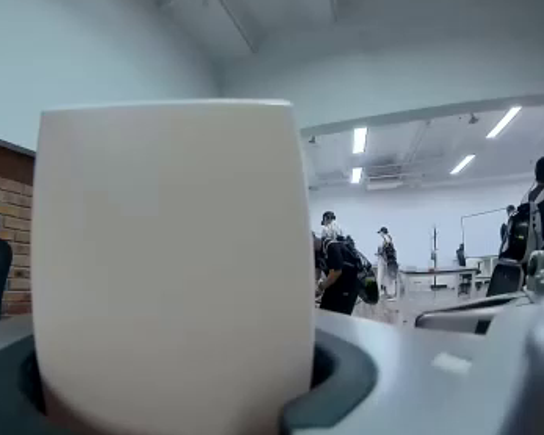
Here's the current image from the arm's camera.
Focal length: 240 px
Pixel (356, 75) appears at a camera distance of 201 centimetres.
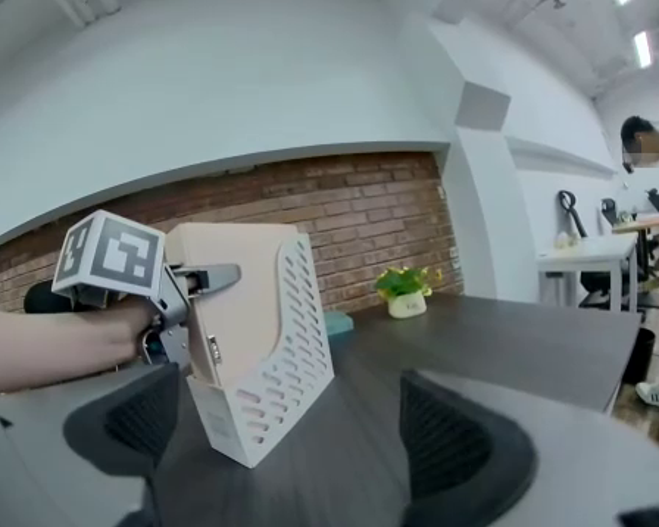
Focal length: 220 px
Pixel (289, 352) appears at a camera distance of 34 centimetres.
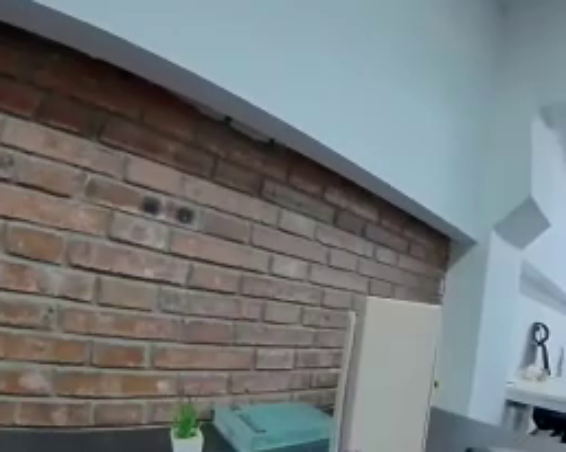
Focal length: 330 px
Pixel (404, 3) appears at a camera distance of 100 centimetres.
